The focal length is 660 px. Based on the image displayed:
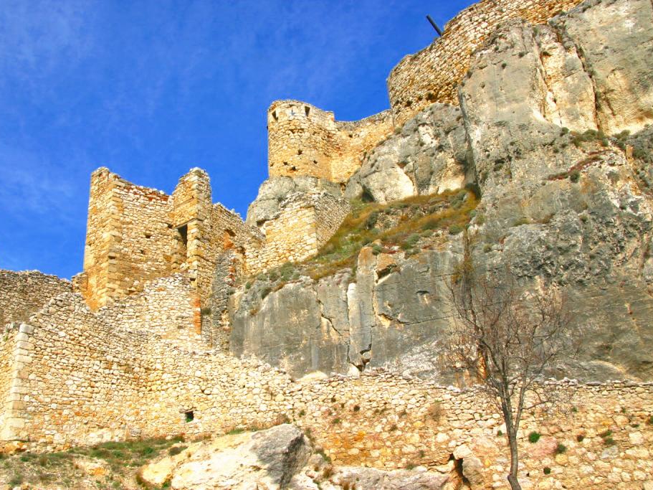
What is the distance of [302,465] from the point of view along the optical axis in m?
14.4

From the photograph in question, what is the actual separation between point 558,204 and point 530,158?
250cm

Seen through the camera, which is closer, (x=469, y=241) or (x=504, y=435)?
(x=504, y=435)

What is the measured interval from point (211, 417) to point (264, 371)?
71.9 inches

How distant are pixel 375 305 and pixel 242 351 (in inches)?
178

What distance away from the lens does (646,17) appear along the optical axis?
70.9 ft

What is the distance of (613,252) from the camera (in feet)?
52.1

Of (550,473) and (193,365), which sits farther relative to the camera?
(193,365)

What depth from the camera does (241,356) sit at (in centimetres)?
1937

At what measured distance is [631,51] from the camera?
2139cm

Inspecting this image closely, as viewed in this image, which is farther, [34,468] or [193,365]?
[193,365]

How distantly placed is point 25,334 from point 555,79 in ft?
58.7

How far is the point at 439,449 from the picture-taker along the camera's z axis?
1380 cm

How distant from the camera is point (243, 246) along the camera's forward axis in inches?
1023

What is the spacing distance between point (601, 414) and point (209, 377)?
31.8 feet

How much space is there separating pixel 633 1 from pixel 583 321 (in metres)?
12.8

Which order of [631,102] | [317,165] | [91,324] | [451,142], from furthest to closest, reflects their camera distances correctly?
[317,165], [451,142], [631,102], [91,324]

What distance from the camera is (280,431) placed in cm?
1459

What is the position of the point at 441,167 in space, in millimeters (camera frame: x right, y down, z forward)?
(4272, -2867, 24404)

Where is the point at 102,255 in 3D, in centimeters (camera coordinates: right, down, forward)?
(-803, 39, 2345)

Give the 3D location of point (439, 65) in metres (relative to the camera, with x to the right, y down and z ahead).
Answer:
(4.78, -7.61, 27.99)

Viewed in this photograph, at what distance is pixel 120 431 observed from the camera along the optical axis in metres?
16.9

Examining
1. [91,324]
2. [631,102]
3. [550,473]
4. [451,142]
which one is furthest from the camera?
[451,142]
